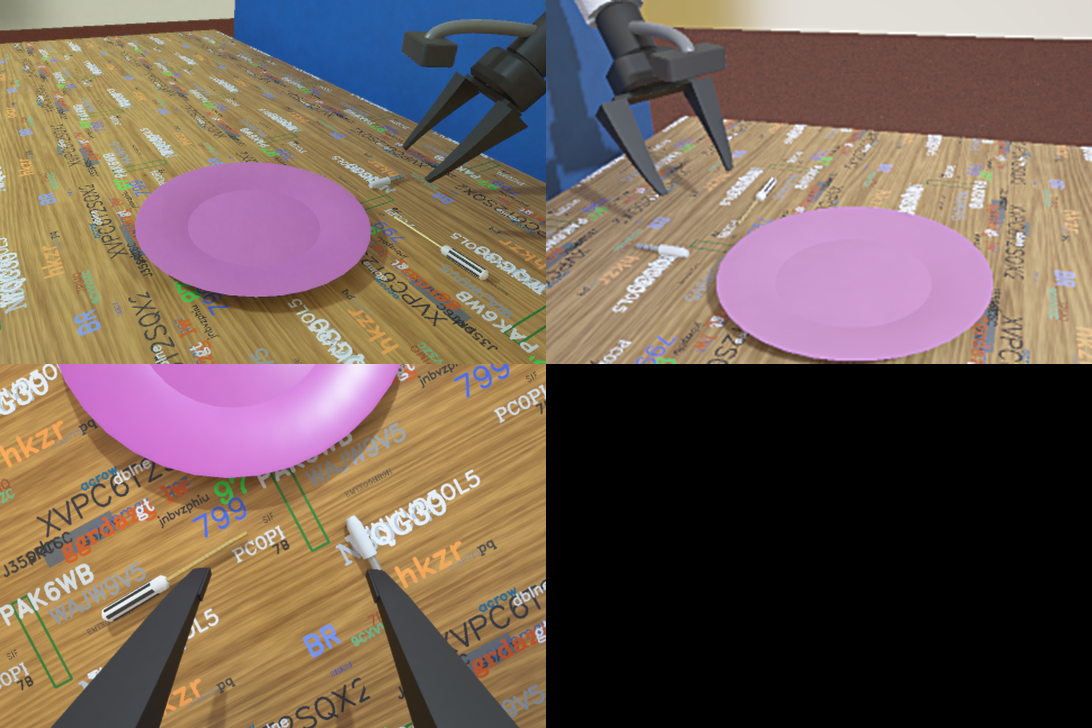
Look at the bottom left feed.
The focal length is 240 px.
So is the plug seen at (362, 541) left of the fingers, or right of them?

right

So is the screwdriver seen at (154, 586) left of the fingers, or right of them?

left

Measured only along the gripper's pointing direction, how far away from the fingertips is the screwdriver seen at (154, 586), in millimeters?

31

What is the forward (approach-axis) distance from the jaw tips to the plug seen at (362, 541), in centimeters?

5.2

